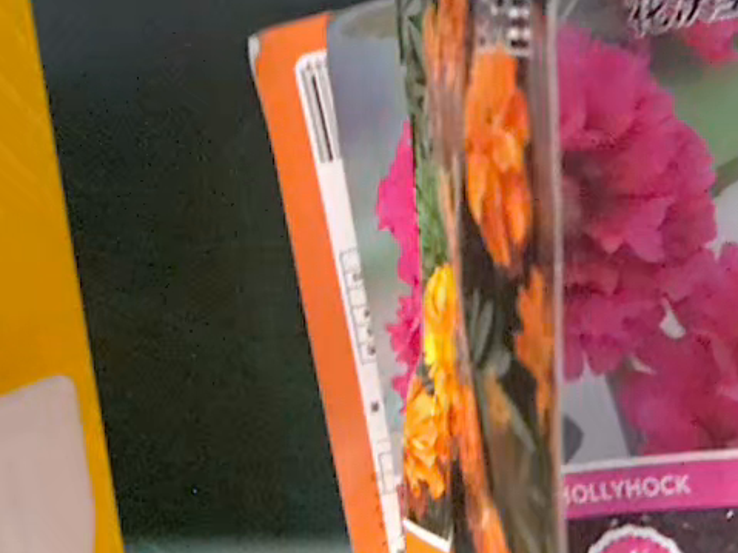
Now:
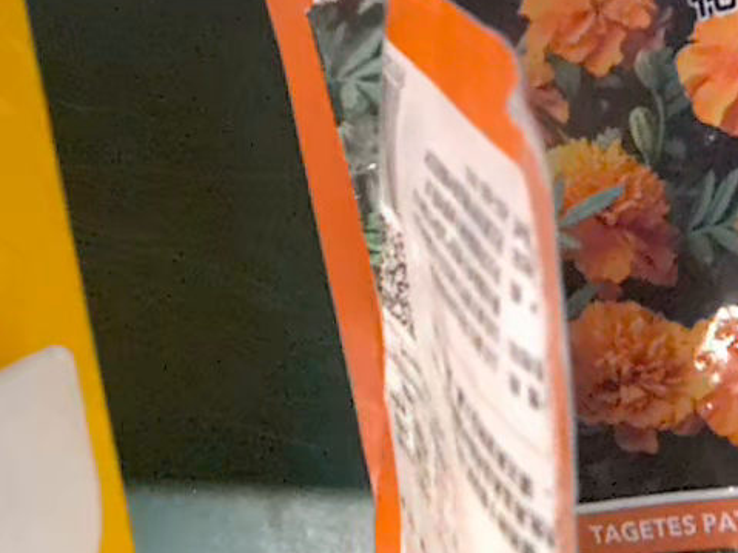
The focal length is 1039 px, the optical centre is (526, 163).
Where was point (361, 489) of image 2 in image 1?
[342, 535]
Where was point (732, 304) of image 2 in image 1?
moved
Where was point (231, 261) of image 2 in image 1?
[224, 321]
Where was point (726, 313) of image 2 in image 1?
moved
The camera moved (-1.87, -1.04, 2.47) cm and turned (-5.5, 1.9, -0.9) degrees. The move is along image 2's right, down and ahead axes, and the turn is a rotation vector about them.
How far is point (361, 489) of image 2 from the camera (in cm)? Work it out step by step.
Match in image 1: (342, 535)
Lens distortion: small, but non-square pixels can throw off triangulation
Estimated depth: about 24.1 cm
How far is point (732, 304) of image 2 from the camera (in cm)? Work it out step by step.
Match in image 1: it moved, so can't triangulate
Estimated depth: about 19.7 cm
